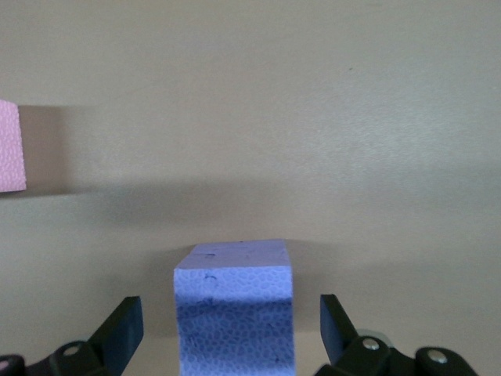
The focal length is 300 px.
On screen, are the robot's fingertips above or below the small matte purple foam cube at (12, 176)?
below
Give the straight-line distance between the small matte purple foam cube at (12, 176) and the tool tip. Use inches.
6.7 in
